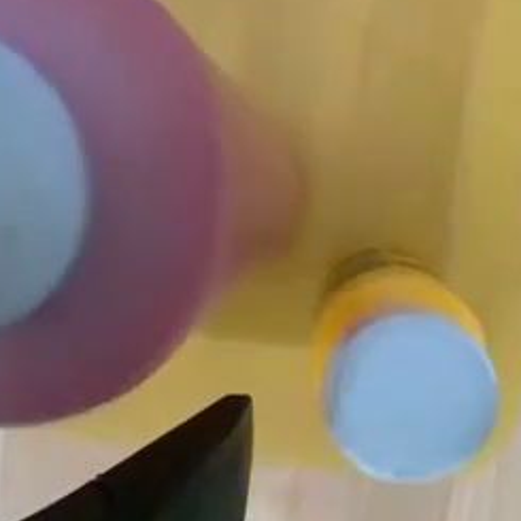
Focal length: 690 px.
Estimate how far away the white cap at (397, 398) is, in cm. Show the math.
True size ≈ 2.6 cm
Edge pixels: (328, 398), (498, 398)
Size in the image = 498 - 328 = 170 px
Distance = focal length × true size / size in the image = 690 × 2.6 / 170 = 10.6 cm
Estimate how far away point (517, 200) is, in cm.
19.9
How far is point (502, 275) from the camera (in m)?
0.203
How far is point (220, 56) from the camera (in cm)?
19.4
